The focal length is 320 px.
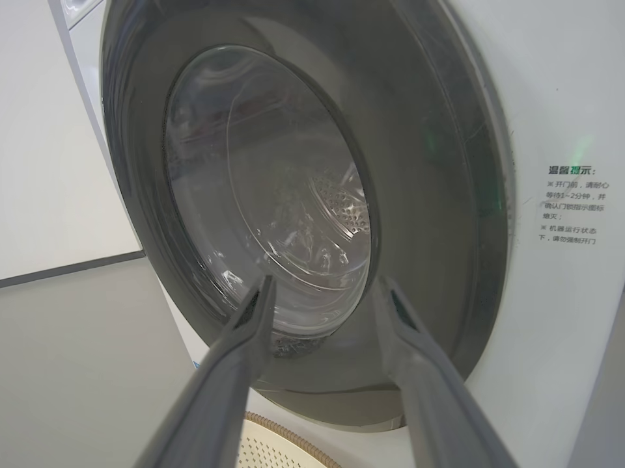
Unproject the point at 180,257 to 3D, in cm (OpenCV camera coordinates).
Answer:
(-17.9, 3.2, 43.1)

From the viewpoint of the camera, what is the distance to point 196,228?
42.3 cm

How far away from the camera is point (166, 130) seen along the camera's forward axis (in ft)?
1.196

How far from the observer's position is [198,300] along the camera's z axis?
0.432 m

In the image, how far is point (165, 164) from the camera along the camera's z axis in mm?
392

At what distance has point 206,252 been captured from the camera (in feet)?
1.397

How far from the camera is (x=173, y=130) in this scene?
362mm

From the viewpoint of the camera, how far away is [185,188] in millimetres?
403

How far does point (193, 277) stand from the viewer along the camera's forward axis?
429 mm

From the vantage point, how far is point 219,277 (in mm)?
424
